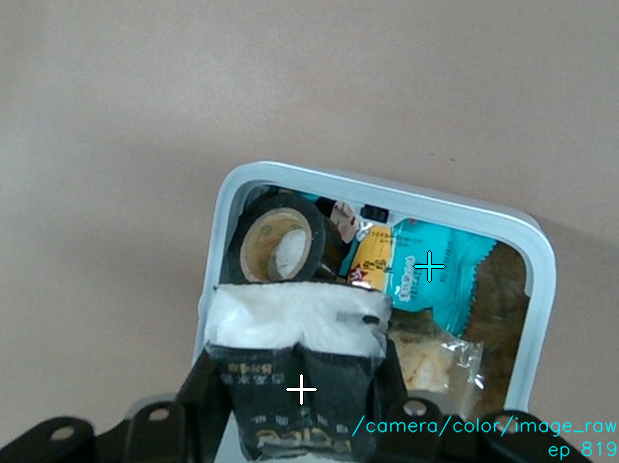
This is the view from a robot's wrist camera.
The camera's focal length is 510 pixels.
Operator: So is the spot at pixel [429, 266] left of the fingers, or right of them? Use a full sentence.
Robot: Relative to the gripper, the spot at pixel [429, 266] is on the right.
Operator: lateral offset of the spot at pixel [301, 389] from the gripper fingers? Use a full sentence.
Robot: Relative to the jaws, the side-to-side position of the spot at pixel [301, 389] is 0.2 centimeters right.
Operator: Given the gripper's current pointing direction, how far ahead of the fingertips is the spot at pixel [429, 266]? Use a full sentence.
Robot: The along-axis distance from the fingertips to the spot at pixel [429, 266] works out to 5.8 centimeters.
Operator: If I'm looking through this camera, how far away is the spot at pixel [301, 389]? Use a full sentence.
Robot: Looking through the camera, the spot at pixel [301, 389] is about 13.8 centimeters away.
